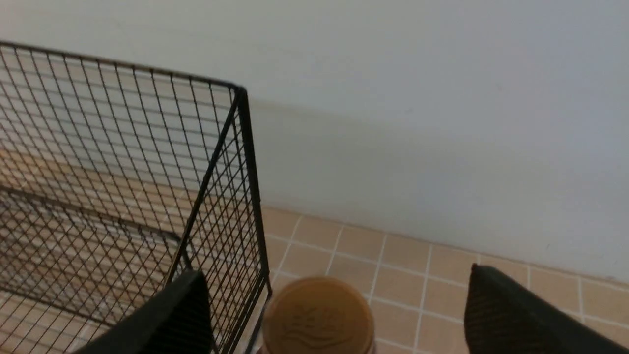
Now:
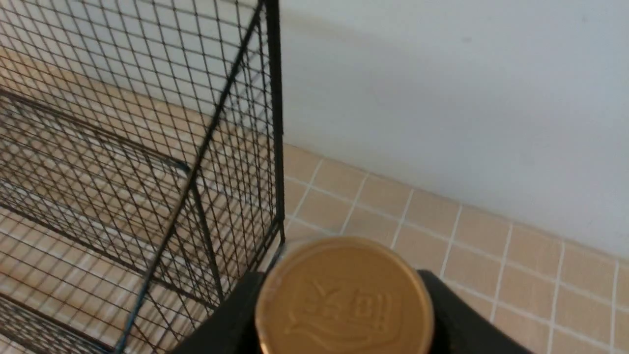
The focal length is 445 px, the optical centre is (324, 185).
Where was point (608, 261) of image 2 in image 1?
[571, 280]
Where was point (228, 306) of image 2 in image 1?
on the gripper
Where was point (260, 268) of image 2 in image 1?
[250, 320]
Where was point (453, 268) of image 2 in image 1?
[431, 299]
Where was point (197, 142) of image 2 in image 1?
[184, 215]
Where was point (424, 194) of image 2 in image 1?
[397, 237]
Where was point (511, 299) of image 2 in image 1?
hidden
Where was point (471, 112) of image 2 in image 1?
[423, 158]
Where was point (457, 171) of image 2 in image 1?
[421, 211]
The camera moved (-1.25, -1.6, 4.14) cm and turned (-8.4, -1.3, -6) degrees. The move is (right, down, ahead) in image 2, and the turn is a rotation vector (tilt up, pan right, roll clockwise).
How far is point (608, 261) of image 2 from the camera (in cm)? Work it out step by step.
Same point in image 1: (571, 280)
Lens distortion: small
Without the rotation = (571, 280) rotated by (8.4, 1.3, 6) degrees = (570, 240)
Disparity in x = 570 - 608 = -38 px
Pixels from centre = 570 - 324 = 246 px
Depth = (focal length * move right - pixels from centre * move ahead) / disparity = (445 * (-1.25) - 246 * 4.14) / (-38) = (-556.25 - 1018.44) / (-38) = -1574.69 / (-38) = 41.4 cm
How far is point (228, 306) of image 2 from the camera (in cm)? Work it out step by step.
Same point in image 1: it moves with the camera, so can't triangulate
Estimated depth: about 9.4 cm
